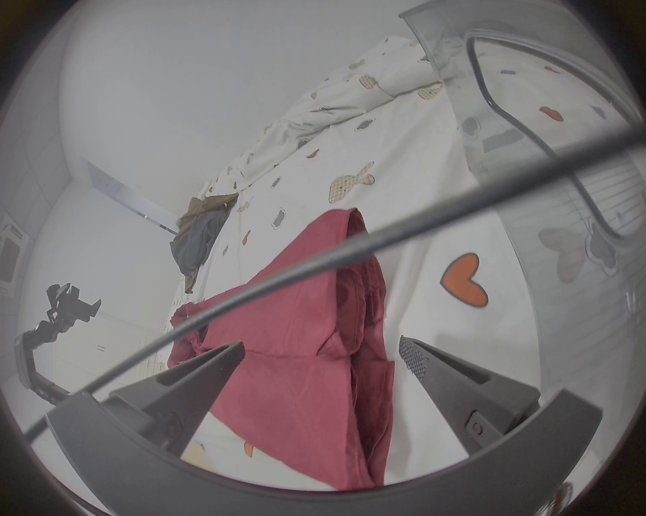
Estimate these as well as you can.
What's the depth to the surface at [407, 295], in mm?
Approximately 131 millimeters.
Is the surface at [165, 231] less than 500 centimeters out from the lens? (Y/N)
Y
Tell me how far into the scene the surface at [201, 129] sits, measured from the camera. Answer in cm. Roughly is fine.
Around 89 centimeters.
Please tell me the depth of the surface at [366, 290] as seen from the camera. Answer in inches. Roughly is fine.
6 inches, roughly.
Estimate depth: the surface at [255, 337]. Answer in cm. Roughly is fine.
I'd say 16 centimeters.
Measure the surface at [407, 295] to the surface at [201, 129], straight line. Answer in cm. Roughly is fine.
~151 centimeters
